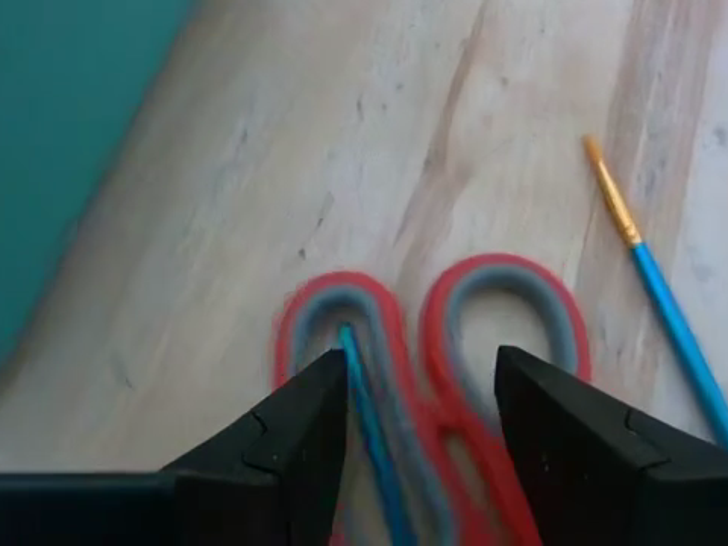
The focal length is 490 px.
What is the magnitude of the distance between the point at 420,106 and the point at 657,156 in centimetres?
6.8

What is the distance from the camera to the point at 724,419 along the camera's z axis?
0.107 meters

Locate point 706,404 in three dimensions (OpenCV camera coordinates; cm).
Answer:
(7.8, 3.0, 10.9)

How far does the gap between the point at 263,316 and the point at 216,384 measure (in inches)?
0.80

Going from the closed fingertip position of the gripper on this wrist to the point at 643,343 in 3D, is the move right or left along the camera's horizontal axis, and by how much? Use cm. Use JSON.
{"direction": "right", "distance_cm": 5.6}

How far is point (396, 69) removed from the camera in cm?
15.4

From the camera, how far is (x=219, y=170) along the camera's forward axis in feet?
0.477

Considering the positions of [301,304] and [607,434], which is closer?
[607,434]

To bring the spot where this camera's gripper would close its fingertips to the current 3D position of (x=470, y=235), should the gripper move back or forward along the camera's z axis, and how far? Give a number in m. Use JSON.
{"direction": "forward", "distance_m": 0.022}

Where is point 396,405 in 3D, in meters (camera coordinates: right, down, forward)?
(0.008, 0.031, 0.113)

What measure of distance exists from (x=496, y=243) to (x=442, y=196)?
0.020 metres

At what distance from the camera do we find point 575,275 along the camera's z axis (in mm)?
124

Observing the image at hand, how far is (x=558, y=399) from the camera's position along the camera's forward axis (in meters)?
0.076

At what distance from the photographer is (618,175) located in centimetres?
13.4

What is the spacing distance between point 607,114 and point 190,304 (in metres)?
0.129

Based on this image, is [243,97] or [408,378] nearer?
[408,378]

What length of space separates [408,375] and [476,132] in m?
0.074

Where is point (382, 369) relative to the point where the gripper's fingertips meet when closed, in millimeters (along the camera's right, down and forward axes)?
(-8, 3, 7)

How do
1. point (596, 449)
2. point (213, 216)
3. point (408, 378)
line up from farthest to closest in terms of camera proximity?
point (213, 216) > point (408, 378) > point (596, 449)

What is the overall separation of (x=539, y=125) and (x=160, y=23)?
125 millimetres

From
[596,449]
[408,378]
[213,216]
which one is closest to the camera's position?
[596,449]

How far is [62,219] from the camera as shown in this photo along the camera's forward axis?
139 mm

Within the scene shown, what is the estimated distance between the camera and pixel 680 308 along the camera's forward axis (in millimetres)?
119

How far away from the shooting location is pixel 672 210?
0.422ft

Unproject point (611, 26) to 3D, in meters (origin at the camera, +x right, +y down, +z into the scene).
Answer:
(0.078, -0.078, 0.153)

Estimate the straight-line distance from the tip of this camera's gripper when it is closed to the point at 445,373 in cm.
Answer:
0.9
